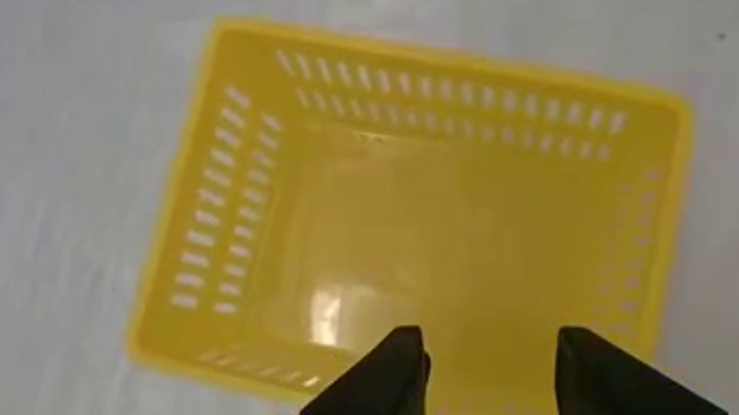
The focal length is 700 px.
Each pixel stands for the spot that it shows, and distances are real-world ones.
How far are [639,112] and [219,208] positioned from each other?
14.6 cm

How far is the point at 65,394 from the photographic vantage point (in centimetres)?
26.5

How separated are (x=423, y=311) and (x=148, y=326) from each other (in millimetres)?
94

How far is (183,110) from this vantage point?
29.0 cm

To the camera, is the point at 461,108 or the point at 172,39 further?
the point at 172,39

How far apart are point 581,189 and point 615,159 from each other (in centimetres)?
2.0

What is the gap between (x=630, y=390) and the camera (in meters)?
0.078

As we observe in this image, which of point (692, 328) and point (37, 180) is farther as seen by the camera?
point (37, 180)

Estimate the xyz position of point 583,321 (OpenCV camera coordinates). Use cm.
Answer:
(7.7, 4.1, 24.3)

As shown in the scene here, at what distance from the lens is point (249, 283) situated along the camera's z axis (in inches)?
10.40

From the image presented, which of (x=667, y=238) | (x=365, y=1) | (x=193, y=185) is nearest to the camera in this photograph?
(x=667, y=238)

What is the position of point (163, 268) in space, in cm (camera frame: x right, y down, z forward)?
(-6.5, 2.0, 22.6)

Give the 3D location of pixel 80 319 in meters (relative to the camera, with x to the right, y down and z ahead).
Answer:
(-0.110, 0.043, 0.273)

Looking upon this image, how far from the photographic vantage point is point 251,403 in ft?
0.842

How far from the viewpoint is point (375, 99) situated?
0.840ft

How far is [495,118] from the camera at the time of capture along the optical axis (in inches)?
9.59

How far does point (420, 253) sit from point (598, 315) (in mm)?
68

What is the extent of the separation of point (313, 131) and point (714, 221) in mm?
156

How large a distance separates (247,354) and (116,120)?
0.118 meters

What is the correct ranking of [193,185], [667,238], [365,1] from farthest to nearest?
[365,1] > [193,185] > [667,238]

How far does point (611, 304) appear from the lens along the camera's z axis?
225mm

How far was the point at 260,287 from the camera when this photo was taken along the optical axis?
0.264m
